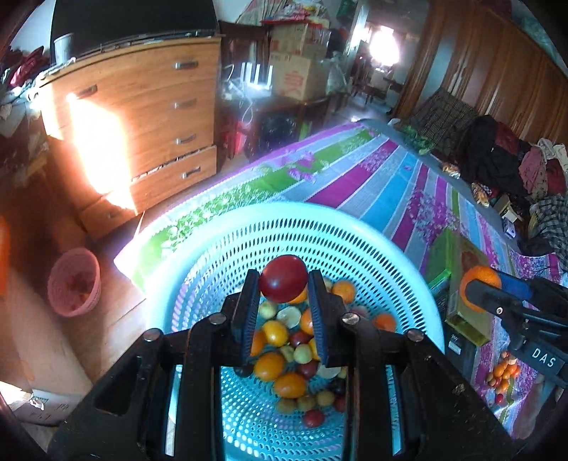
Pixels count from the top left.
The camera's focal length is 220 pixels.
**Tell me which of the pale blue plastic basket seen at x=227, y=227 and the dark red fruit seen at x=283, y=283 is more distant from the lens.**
the pale blue plastic basket

